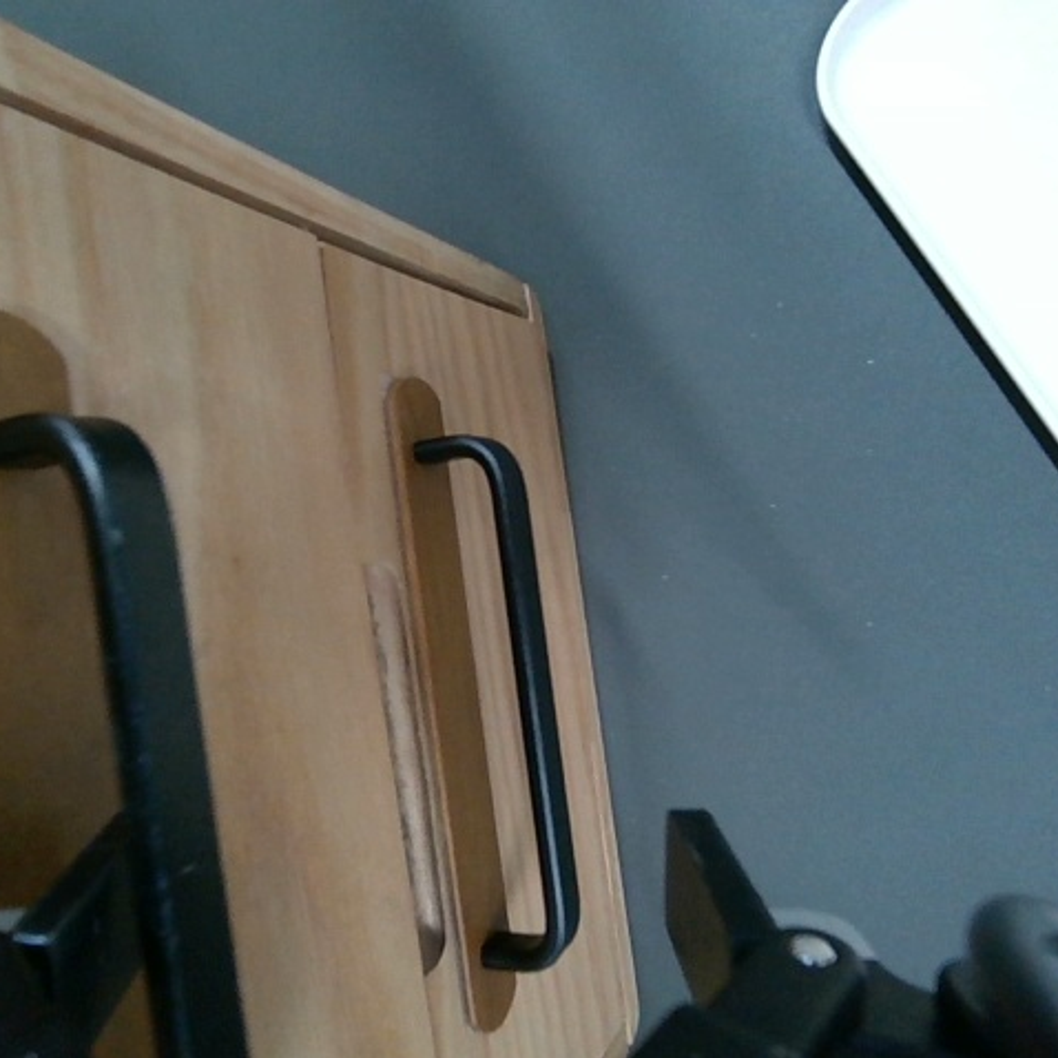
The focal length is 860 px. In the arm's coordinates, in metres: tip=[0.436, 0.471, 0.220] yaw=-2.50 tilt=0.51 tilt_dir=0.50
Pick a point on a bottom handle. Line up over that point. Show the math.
Bottom handle: pixel (530, 709)
Spot straight below the gripper: (709, 624)
Offset right in the picture ≈ -0.025 m
Offset up in the picture ≈ -0.008 m
Picture right, in the arm's axes = (cos(yaw), sin(yaw)) = (cos(-2.50), sin(-2.50)) = (-0.801, -0.598)
Picture up, in the arm's axes = (-sin(yaw), cos(yaw)) = (0.598, -0.801)
Move = offset right × picture right + offset up × picture up = -0.025 × (-0.801, -0.598) + (-0.008) × (0.598, -0.801) = (0.015, 0.021) m
New position = tip + move = (0.436, 0.471) + (0.015, 0.021) = (0.451, 0.492) m
Length of the move = √(0.015² + 0.021²) = 0.026 m
Lined up before the move (within 0.02 m)? 0.026 ≥ 0.02, so no
